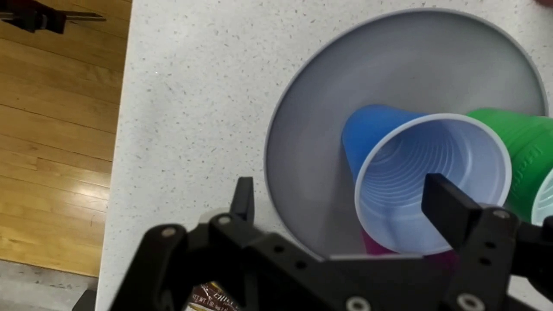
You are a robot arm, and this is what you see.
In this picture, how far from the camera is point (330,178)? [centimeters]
About 31.6 cm.

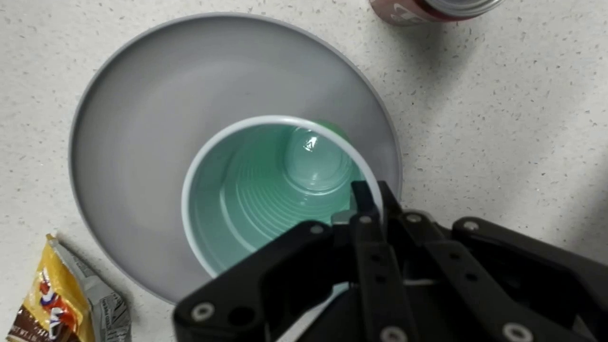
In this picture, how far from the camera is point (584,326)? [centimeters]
About 9.1 cm.

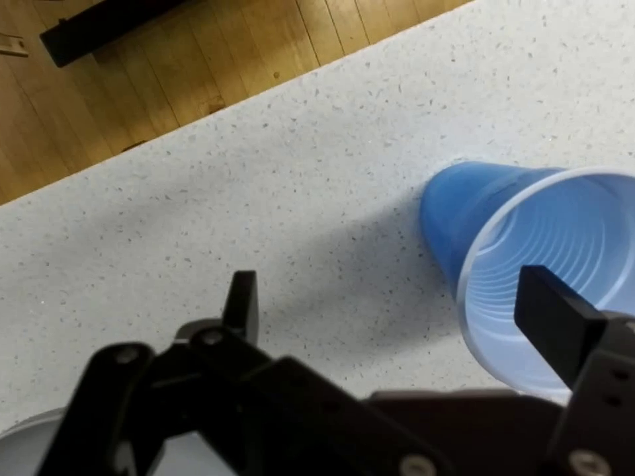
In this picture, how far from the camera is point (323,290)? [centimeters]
About 30.9 cm.

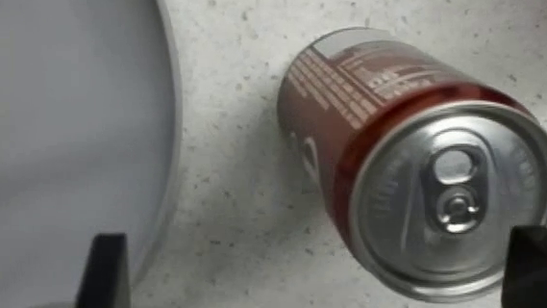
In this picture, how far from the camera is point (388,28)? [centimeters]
About 27.0 cm.

